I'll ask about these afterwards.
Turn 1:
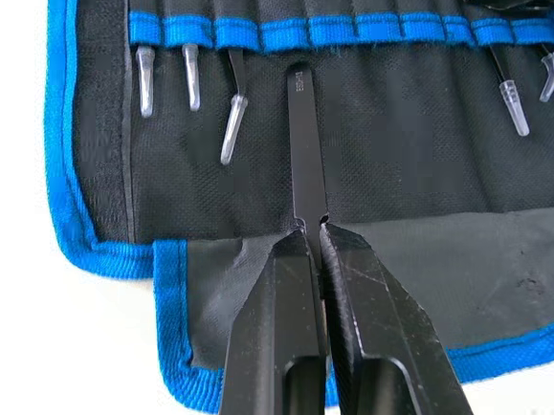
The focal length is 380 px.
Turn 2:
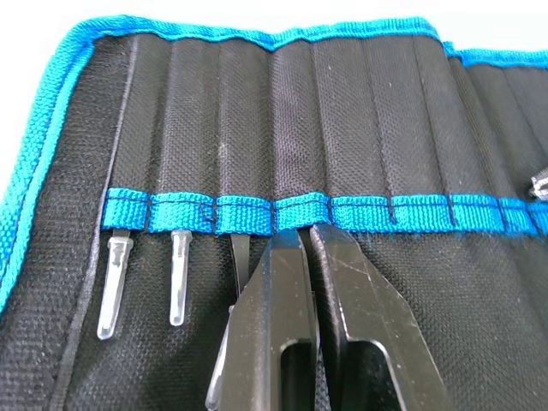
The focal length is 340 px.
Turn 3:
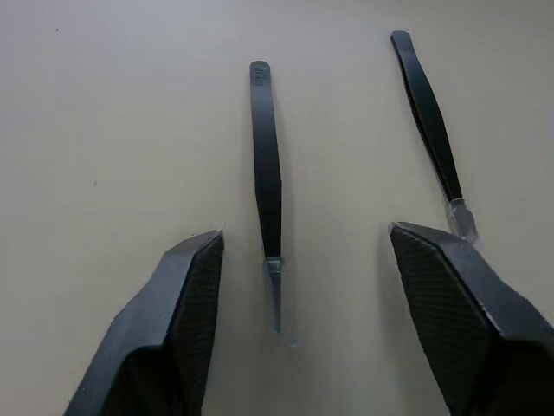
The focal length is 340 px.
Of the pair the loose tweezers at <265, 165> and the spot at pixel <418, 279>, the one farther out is the loose tweezers at <265, 165>.
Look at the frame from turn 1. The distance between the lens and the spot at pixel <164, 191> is 13 cm.
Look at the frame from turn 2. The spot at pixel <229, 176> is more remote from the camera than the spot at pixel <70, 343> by 3 cm.
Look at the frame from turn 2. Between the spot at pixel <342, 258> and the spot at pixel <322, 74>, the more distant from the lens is the spot at pixel <322, 74>.
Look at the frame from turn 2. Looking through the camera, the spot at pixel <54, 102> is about 11 cm away.
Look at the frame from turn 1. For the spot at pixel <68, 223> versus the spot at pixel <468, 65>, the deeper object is the spot at pixel <468, 65>.
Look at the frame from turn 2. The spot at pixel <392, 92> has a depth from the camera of 12 cm.
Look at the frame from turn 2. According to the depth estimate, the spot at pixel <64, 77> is 11 cm from the camera.
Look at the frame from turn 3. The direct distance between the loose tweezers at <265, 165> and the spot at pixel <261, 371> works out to 6 cm.
